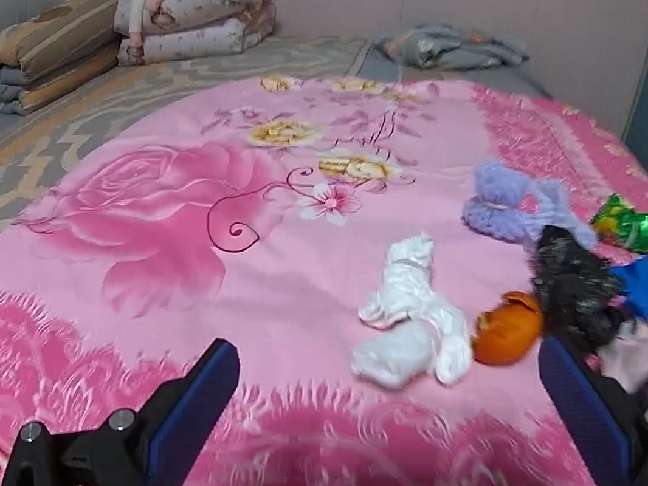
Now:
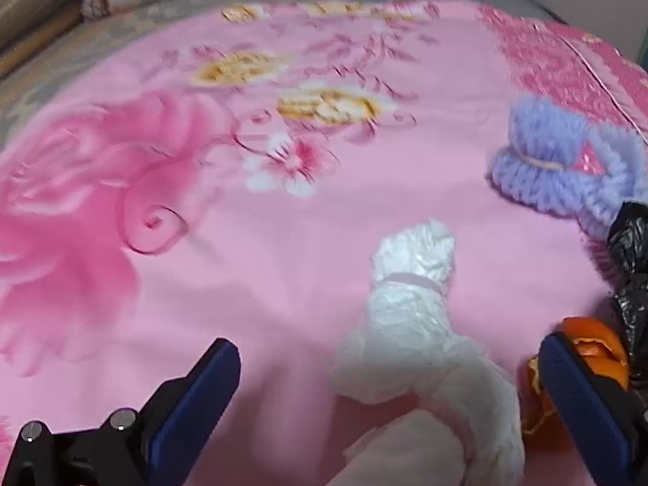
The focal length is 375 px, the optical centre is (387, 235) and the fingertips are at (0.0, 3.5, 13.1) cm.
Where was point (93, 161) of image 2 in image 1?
[178, 187]
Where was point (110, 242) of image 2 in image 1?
[201, 242]
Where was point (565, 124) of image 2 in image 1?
[511, 179]
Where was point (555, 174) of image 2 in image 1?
[503, 212]
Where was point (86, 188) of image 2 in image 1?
[176, 205]
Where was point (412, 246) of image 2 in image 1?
[409, 246]
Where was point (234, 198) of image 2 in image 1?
[292, 222]
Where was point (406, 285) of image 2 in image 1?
[404, 265]
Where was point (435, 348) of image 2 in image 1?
[420, 296]
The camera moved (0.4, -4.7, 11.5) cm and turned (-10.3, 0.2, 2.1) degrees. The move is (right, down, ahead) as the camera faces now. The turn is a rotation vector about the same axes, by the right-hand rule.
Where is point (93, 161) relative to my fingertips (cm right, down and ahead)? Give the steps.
In image 1: (178, 187)
Lens distortion: too large to triangulate
Depth ≈ 22.5 cm
Right of the camera ≈ -23.3 cm
Down from the camera ≈ -5.9 cm
From the fingertips = (right, down, depth) − fingertips = (-23.3, -5.9, 22.5) − (0.0, 3.5, 13.1) = (-23.3, -9.4, 9.4) cm
If I closed now, would that point be between the fingertips? no
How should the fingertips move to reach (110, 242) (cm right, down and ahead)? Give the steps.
In image 1: (201, 242)
Lens distortion: too large to triangulate
Depth ≈ 18.5 cm
Right of the camera ≈ -17.1 cm
Down from the camera ≈ 0.5 cm
From the fingertips = (right, down, depth) − fingertips = (-17.1, 0.5, 18.5) − (0.0, 3.5, 13.1) = (-17.1, -3.0, 5.4) cm
If I closed now, would that point be between the fingertips? no
